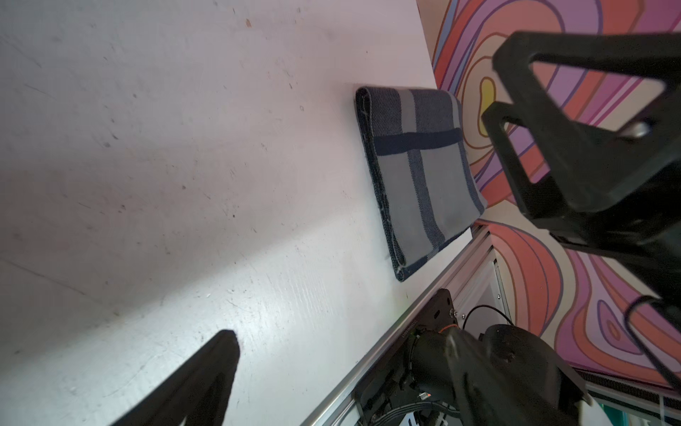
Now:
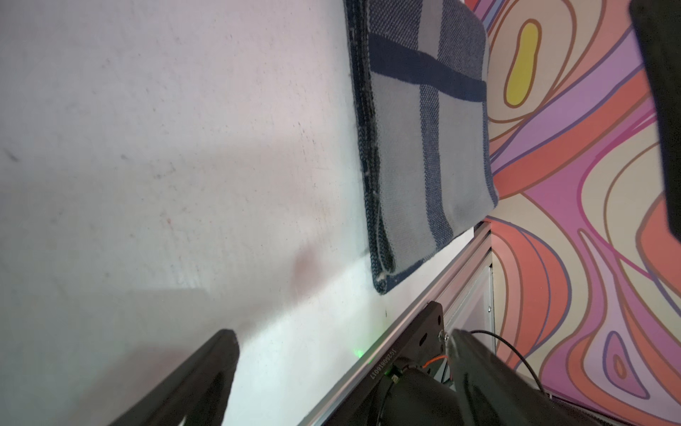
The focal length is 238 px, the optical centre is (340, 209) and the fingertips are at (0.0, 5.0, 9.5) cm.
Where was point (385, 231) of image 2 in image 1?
[397, 242]
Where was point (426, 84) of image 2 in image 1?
[411, 149]
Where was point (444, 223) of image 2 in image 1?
[437, 232]
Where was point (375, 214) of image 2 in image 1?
[390, 232]
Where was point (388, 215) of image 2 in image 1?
[397, 232]
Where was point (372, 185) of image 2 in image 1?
[386, 215]
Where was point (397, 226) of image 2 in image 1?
[404, 238]
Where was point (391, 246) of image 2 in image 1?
[402, 250]
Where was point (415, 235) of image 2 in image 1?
[416, 242]
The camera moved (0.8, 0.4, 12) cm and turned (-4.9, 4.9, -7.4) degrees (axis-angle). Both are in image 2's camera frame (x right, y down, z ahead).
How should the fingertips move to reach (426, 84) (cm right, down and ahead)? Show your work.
In image 1: (411, 149)
Lens distortion: small
Corrected for the turn = (411, 149) rotated by (4.9, -4.9, 7.4) degrees = (399, 137)
Disparity in y = 137 - 84 = 53 px
Pixels from centre = 137 - 209 = -72 px
Depth = (focal length · move down - pixels from centre · move ahead) / disparity = (238 · 0.4 - (-72) · 12) / 53 = (95.2 - (-864)) / 53 = 959.2 / 53 = 18.1 cm
Right of the camera ≈ 6.5 cm
Down from the camera ≈ -8.9 cm
Offset = (right, down, depth) - fingertips = (6.5, -8.9, 18.1) - (0.0, 5.0, 9.5) = (6.5, -13.9, 8.6) cm
Would the fingertips close on that exact spot? no
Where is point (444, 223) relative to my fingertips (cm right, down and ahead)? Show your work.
In image 1: (437, 232)
Lens distortion: small
Corrected for the turn = (437, 232) rotated by (4.9, -4.9, 7.4) degrees = (411, 222)
Disparity in x = 411 - 444 = -33 px
Pixels from centre = 411 - 340 = 71 px
Depth = (focal length · move right - pixels from centre · move ahead) / disparity = (238 · 0.8 - 71 · 12) / (-33) = (190.4 - 852) / (-33) = -661.6 / (-33) = 20.0 cm
Right of the camera = (x - centre x) · depth / focal length = (444 - 340) · 20.0 / 238 = 8.7 cm
Down from the camera = (y - centre y) · depth / focal length = (223 - 209) · 20.0 / 238 = 1.2 cm
Offset = (right, down, depth) - fingertips = (8.7, 1.2, 20.0) - (0.0, 5.0, 9.5) = (8.7, -3.8, 10.5) cm
Would the fingertips close on that exact spot? no
